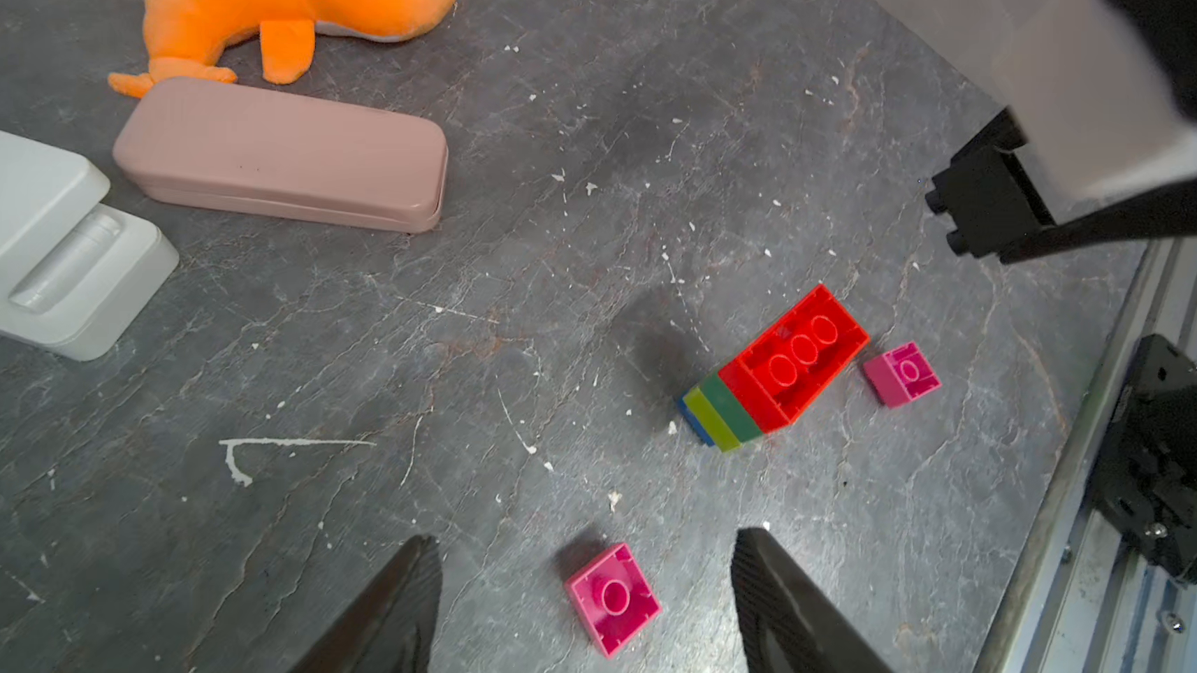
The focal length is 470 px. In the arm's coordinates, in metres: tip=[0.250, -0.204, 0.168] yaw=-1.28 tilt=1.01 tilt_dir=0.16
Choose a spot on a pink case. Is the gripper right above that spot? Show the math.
Pink case: at (219, 146)
Spot straight below the gripper: (519, 580)
Error right in the picture ≈ -0.179 m
Error up in the picture ≈ 0.189 m
Picture right, in the arm's axes = (cos(yaw), sin(yaw)) = (cos(-1.28), sin(-1.28)) = (0.287, -0.958)
Picture up, in the arm's axes = (-sin(yaw), cos(yaw)) = (0.958, 0.287)
Move = error right * picture right + error up * picture up = -0.179 * (0.287, -0.958) + 0.189 * (0.958, 0.287) = (0.130, 0.226) m
Goal = tip + move = (0.250, -0.204) + (0.130, 0.226) = (0.380, 0.022) m
Length of the move = sqrt(0.130^2 + 0.226^2) = 0.261 m
Lined up (within 0.02 m)? 0.261 >= 0.02, so no
